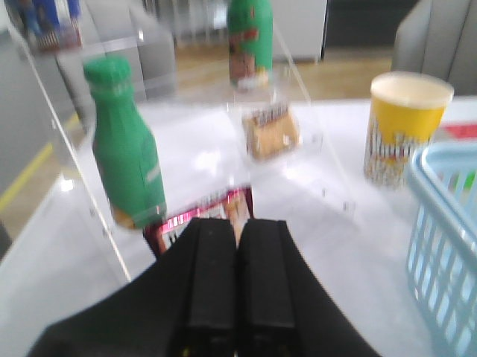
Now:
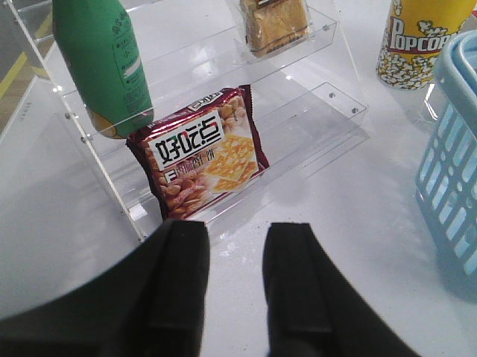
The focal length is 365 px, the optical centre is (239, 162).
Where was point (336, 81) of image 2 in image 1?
[327, 182]
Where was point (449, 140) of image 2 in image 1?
[426, 233]
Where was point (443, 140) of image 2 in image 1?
[421, 233]
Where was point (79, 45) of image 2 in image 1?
[113, 154]
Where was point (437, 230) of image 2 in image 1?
[429, 318]
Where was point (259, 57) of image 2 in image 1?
[258, 164]
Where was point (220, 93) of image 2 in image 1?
[225, 191]
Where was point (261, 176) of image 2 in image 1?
hidden
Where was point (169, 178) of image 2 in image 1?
hidden
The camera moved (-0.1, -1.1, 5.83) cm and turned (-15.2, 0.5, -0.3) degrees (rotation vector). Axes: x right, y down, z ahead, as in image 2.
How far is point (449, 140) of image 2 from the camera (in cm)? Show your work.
Match in image 1: (426, 233)
Lens distortion: small
Corrected for the turn = (426, 233) rotated by (15.2, -0.5, 0.3) degrees = (419, 136)
Disparity in x = 419 - 449 = -30 px
Pixels from centre = 419 - 239 = 180 px
Depth = (focal length * move right - pixels from centre * move ahead) / disparity = (365 * (-0.1) - 180 * 5.83) / (-30) = (-36.5 - 1049.4) / (-30) = -1085.9 / (-30) = 36.2 cm
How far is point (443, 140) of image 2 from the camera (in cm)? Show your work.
Match in image 1: (421, 233)
Lens distortion: small
Corrected for the turn = (421, 233) rotated by (15.2, -0.5, 0.3) degrees = (414, 136)
Disparity in x = 414 - 443 = -29 px
Pixels from centre = 414 - 239 = 175 px
Depth = (focal length * move right - pixels from centre * move ahead) / disparity = (365 * (-0.1) - 175 * 5.83) / (-29) = (-36.5 - 1020.25) / (-29) = -1056.75 / (-29) = 36.4 cm
